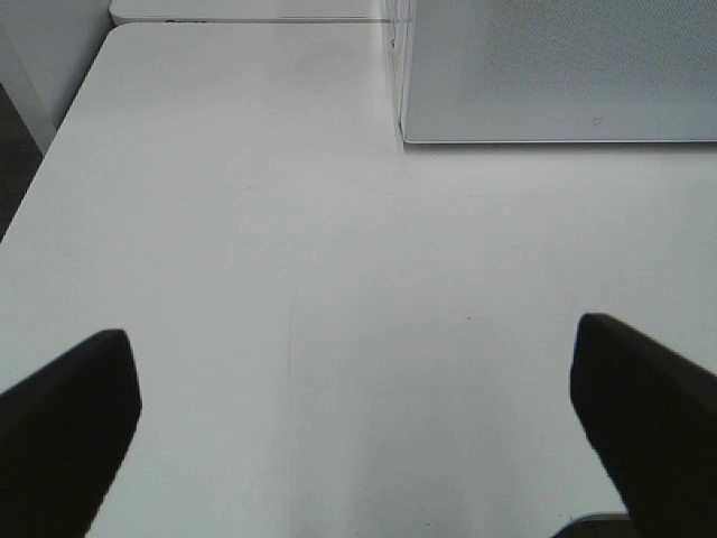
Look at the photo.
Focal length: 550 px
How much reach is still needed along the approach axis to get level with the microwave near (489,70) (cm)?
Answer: 39.1
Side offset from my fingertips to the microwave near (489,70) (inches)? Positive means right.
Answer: 4.7
